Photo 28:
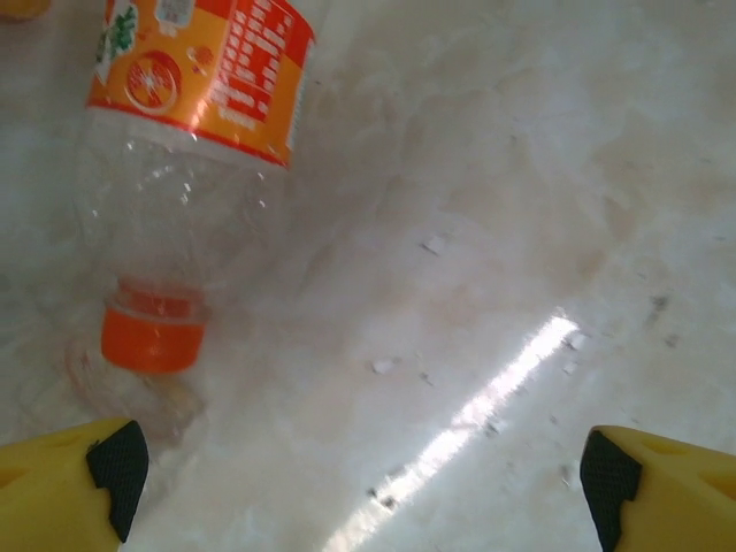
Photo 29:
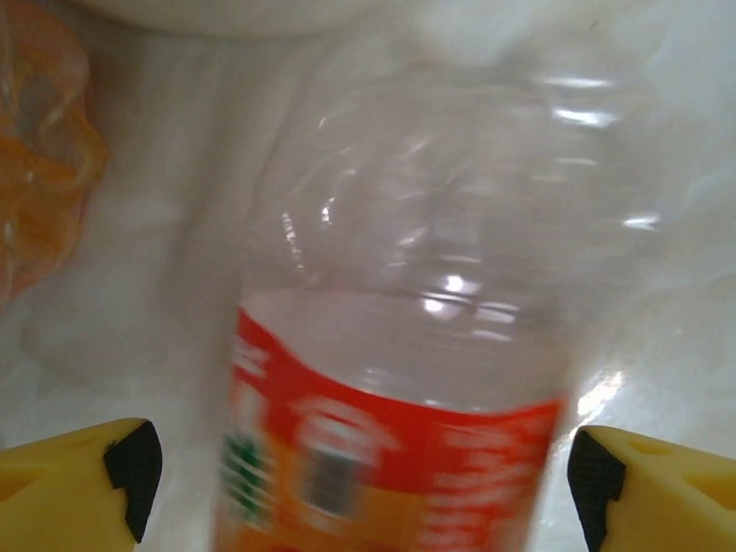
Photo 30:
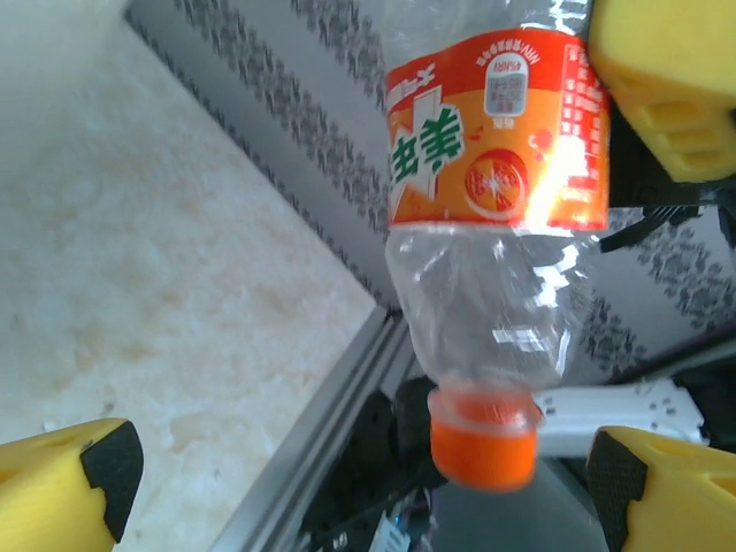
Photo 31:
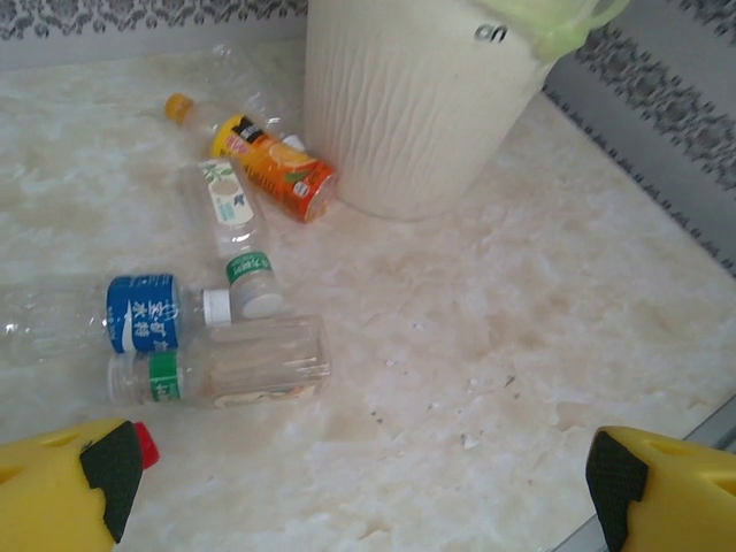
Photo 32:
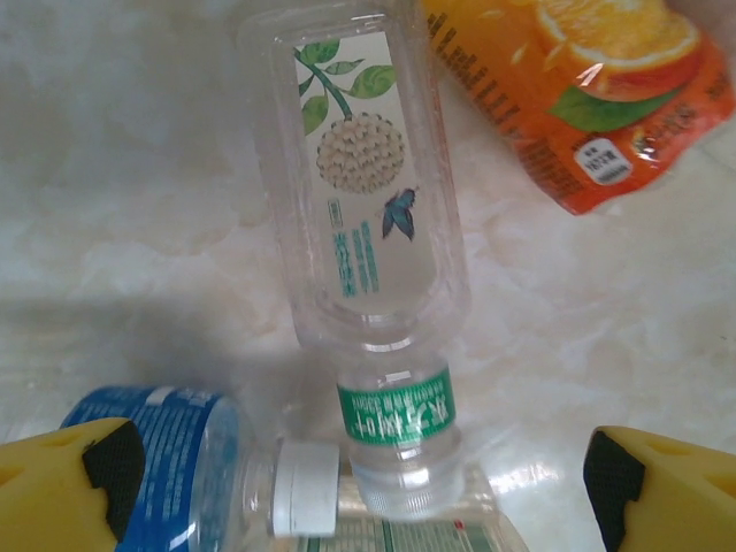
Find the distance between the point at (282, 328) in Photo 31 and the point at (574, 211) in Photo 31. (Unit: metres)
Best guess: 0.43 m.
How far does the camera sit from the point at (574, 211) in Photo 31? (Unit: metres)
Maybe 0.59 m.
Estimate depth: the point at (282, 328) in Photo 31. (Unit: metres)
It's 0.36 m away.
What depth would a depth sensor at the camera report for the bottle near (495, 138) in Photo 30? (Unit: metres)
0.10 m.
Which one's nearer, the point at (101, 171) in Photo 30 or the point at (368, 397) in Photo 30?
The point at (101, 171) in Photo 30 is in front.
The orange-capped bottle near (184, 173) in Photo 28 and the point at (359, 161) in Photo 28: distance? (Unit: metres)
That's roughly 0.07 m.
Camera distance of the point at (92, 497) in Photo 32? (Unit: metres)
The point at (92, 497) in Photo 32 sits about 0.08 m away.
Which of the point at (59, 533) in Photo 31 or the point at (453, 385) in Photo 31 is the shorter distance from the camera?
Going with the point at (59, 533) in Photo 31.
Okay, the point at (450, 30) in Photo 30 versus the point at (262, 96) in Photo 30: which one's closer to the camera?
The point at (450, 30) in Photo 30, by the look of it.
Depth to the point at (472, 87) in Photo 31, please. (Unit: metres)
It's about 0.36 m away.
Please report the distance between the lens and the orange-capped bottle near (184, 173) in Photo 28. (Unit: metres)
That's 0.12 m.
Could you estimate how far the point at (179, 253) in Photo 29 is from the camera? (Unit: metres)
The point at (179, 253) in Photo 29 sits about 0.11 m away.
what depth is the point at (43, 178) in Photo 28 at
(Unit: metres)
It's 0.16 m away.
